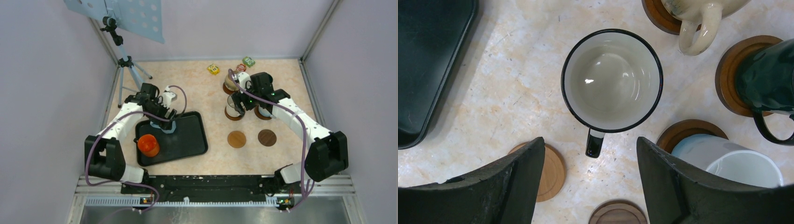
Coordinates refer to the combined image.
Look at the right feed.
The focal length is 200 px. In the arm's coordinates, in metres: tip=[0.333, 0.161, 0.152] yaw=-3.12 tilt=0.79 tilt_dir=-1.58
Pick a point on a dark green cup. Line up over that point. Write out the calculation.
Dark green cup: pixel (767, 79)
Going straight down, the gripper lands at: (590, 132)
Error right in the picture: about 0.194 m
Error up in the picture: about 0.053 m
Picture right, in the arm's axes = (cos(yaw), sin(yaw)) = (cos(-3.12), sin(-3.12)) = (-1.000, -0.022)
Picture up, in the arm's axes = (-sin(yaw), cos(yaw)) = (0.022, -1.000)
Move = error right * picture right + error up * picture up = 0.194 * (-1.000, -0.022) + 0.053 * (0.022, -1.000) = (-0.193, -0.057) m
New position = tip + move = (0.333, 0.161) + (-0.193, -0.057) = (0.140, 0.104) m
Distance to move = sqrt((-0.193)^2 + (-0.057)^2) = 0.201 m
Lined up already (within 0.02 m)? 0.201 >= 0.02, so no
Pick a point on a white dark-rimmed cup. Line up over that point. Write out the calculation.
White dark-rimmed cup: pixel (612, 79)
Going straight down, the gripper lands at: (590, 132)
Error right in the picture: about 0.030 m
Error up in the picture: about 0.055 m
Picture right, in the arm's axes = (cos(yaw), sin(yaw)) = (cos(-3.12), sin(-3.12)) = (-1.000, -0.022)
Picture up, in the arm's axes = (-sin(yaw), cos(yaw)) = (0.022, -1.000)
Move = error right * picture right + error up * picture up = 0.030 * (-1.000, -0.022) + 0.055 * (0.022, -1.000) = (-0.029, -0.056) m
New position = tip + move = (0.333, 0.161) + (-0.029, -0.056) = (0.304, 0.105) m
Distance to move = sqrt((-0.029)^2 + (-0.056)^2) = 0.063 m
Lined up already (within 0.02 m)? 0.063 >= 0.02, so no
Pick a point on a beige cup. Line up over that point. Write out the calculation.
Beige cup: pixel (697, 19)
Going straight down, the gripper lands at: (590, 132)
Error right in the picture: about 0.112 m
Error up in the picture: about 0.115 m
Picture right, in the arm's axes = (cos(yaw), sin(yaw)) = (cos(-3.12), sin(-3.12)) = (-1.000, -0.022)
Picture up, in the arm's axes = (-sin(yaw), cos(yaw)) = (0.022, -1.000)
Move = error right * picture right + error up * picture up = 0.112 * (-1.000, -0.022) + 0.115 * (0.022, -1.000) = (-0.109, -0.117) m
New position = tip + move = (0.333, 0.161) + (-0.109, -0.117) = (0.224, 0.044) m
Distance to move = sqrt((-0.109)^2 + (-0.117)^2) = 0.160 m
Lined up already (within 0.02 m)? 0.160 >= 0.02, so no
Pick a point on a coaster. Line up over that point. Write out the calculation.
Coaster: pixel (682, 133)
Going straight down, the gripper lands at: (590, 132)
Error right in the picture: about 0.130 m
Error up in the picture: about -0.017 m
Picture right, in the arm's axes = (cos(yaw), sin(yaw)) = (cos(-3.12), sin(-3.12)) = (-1.000, -0.022)
Picture up, in the arm's axes = (-sin(yaw), cos(yaw)) = (0.022, -1.000)
Move = error right * picture right + error up * picture up = 0.130 * (-1.000, -0.022) + (-0.017) * (0.022, -1.000) = (-0.130, 0.014) m
New position = tip + move = (0.333, 0.161) + (-0.130, 0.014) = (0.203, 0.175) m
Distance to move = sqrt((-0.130)^2 + 0.014^2) = 0.131 m
Lined up already (within 0.02 m)? 0.131 >= 0.02, so no
